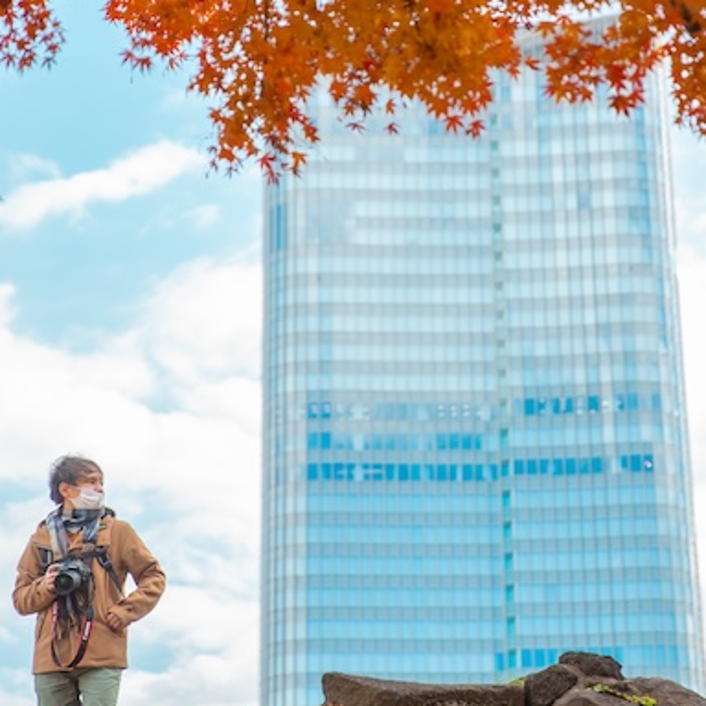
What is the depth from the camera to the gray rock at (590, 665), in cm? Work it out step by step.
Edges: (558, 661), (622, 669)
True size across the line of sight ~ 40.3 cm
Size in the image = sqrt((622 - 558)**2 + (669 - 661)**2) = 64 px
Focal length ~ 1400 px
Depth = focal length * true size / size in the image = 1400 * 40.3 / 64 = 881.6 cm
